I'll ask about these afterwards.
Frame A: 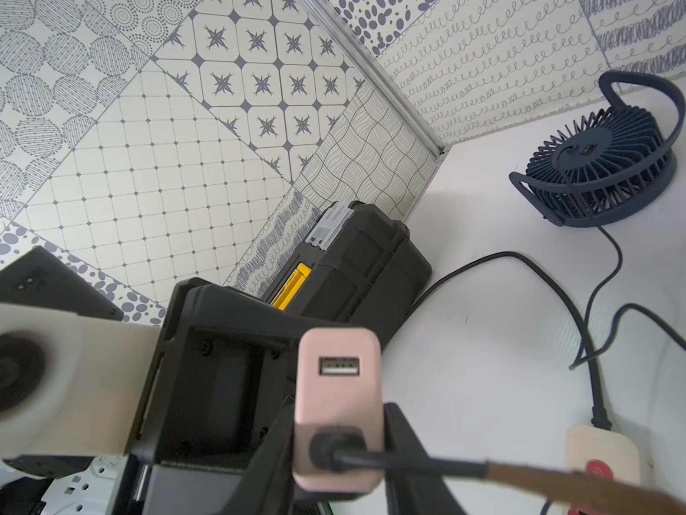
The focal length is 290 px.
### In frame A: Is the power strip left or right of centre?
Right

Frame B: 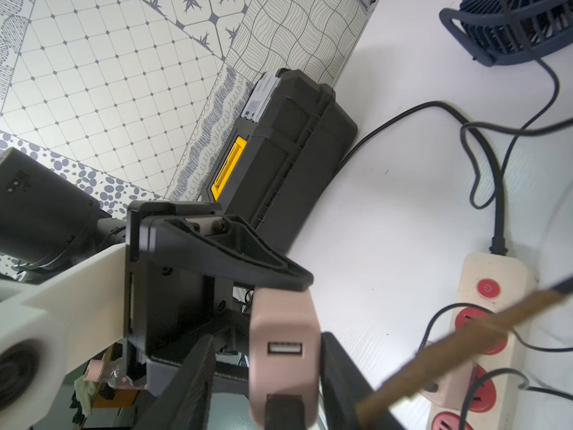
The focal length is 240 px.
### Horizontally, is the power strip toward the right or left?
Right

